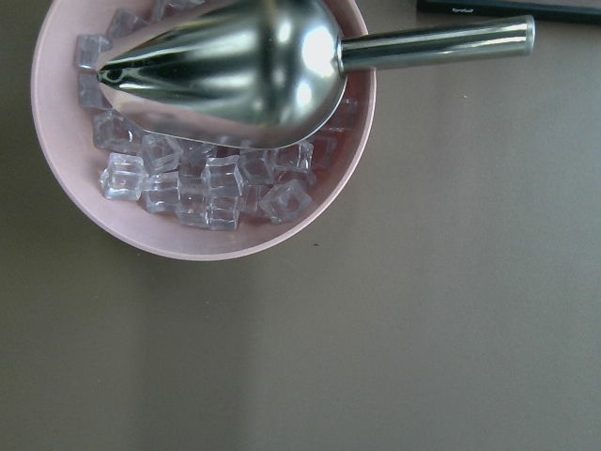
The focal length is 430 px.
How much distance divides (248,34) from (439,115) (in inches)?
7.11

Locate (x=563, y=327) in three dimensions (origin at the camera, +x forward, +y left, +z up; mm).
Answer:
(348, -211, -83)

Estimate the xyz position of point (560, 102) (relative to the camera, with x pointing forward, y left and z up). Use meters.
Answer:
(0.343, -0.205, 0.096)

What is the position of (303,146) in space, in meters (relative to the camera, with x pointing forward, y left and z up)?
(0.277, -0.001, 0.050)

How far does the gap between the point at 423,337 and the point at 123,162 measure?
0.260 meters

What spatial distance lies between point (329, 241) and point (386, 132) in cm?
9.7

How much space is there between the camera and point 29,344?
1.157 feet

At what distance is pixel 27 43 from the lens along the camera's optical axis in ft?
1.132

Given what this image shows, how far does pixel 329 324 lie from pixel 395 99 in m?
0.188

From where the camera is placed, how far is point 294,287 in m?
0.350

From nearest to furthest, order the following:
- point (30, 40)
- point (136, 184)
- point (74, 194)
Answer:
point (74, 194) → point (136, 184) → point (30, 40)

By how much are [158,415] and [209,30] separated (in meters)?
0.295

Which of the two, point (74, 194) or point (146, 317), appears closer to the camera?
point (74, 194)

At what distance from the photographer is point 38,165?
1.144ft

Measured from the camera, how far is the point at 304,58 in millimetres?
227

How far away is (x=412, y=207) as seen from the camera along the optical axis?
347 millimetres

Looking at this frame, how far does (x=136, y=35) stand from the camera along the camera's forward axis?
0.857 ft

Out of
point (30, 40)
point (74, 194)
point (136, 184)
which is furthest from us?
point (30, 40)

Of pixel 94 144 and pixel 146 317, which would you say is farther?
pixel 146 317

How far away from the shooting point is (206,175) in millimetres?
292

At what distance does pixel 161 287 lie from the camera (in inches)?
13.81

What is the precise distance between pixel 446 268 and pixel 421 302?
0.034 m

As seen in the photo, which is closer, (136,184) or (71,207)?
(136,184)
